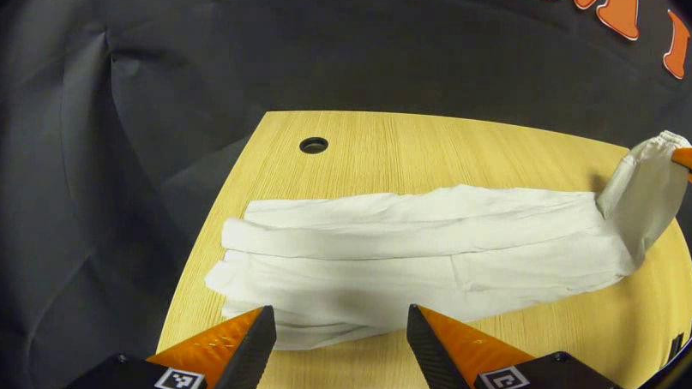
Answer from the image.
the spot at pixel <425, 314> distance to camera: 0.130 m
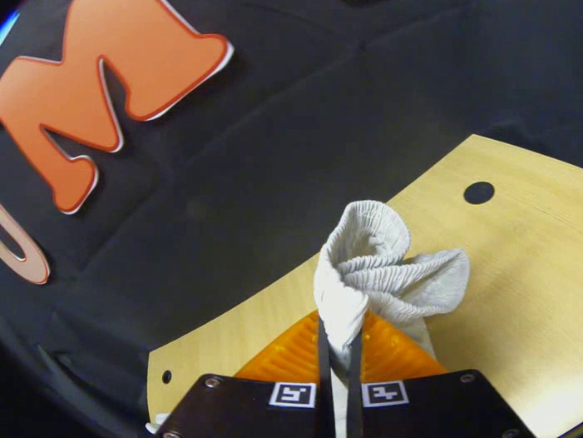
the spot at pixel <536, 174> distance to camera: 0.217 m
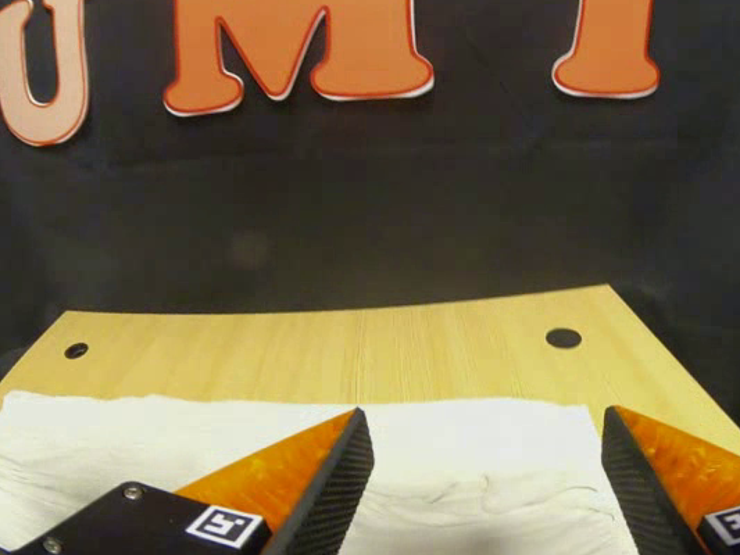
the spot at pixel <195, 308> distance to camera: 0.739 m
